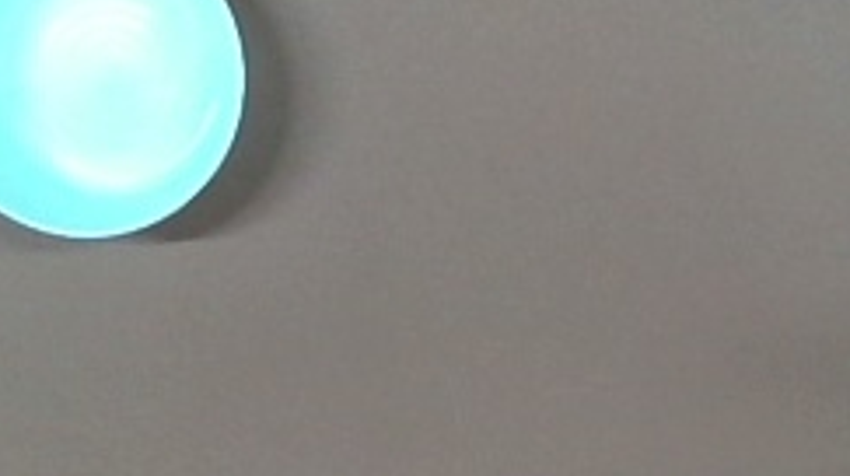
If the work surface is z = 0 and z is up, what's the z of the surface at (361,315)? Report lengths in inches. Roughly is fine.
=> 0
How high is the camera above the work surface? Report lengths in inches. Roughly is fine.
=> 21
